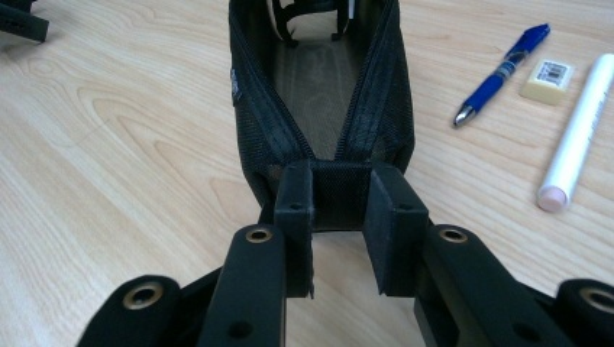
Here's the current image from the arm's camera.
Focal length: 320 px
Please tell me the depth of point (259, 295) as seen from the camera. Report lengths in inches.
2.2
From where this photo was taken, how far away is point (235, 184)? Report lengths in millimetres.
188
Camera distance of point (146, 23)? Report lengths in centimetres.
33.7
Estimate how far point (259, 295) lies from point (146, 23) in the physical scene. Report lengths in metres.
0.374
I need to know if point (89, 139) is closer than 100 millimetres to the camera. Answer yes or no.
No.
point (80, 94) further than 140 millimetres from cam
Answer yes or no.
Yes.
